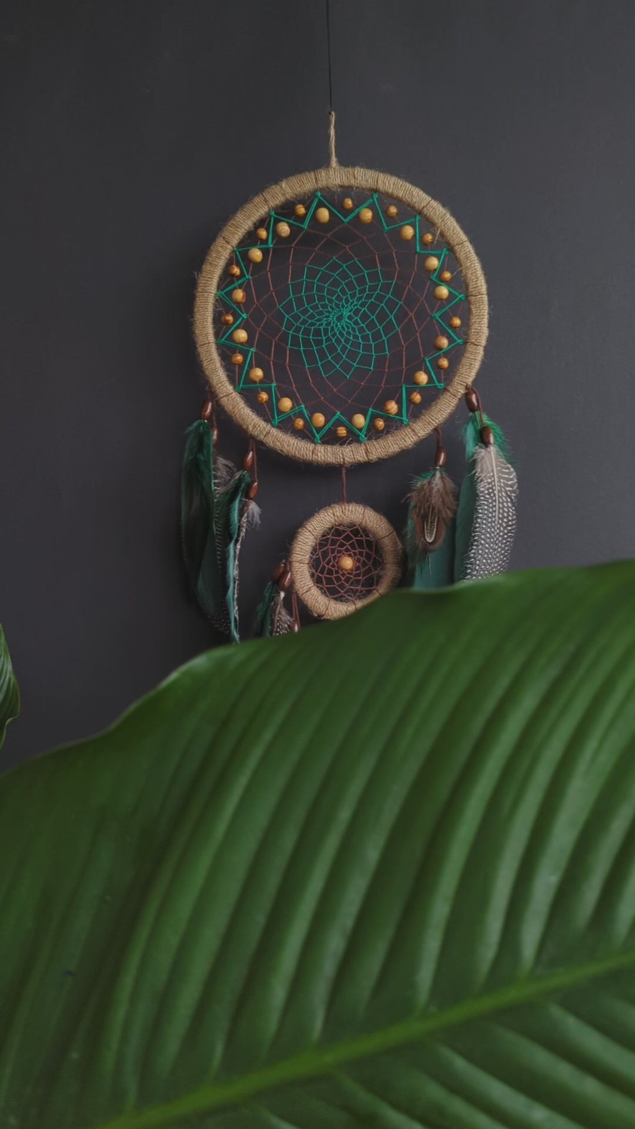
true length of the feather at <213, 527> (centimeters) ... 15.8
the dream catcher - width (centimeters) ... 19.0
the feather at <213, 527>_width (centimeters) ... 4.5
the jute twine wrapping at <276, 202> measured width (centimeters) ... 20.4
